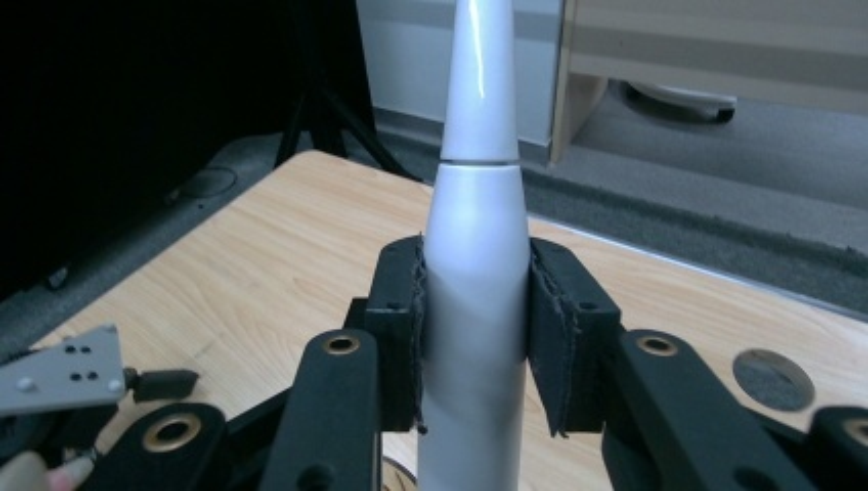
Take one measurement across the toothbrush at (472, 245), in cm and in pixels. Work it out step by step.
Actual span: about 2.1 cm
Edge pixels: (424, 244), (528, 247)
Span in the image = sqrt((528 - 424)^2 + (247 - 244)^2) = 104 px
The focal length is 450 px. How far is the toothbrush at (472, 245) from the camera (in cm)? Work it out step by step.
Depth = focal length * actual span / span in the image = 450 * 2.1 / 104 = 9.1 cm
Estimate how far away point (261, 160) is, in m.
1.63
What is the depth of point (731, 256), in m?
1.16
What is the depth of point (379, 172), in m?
0.54
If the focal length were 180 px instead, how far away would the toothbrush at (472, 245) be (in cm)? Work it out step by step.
Depth = focal length * actual span / span in the image = 180 * 2.1 / 104 = 3.6 cm
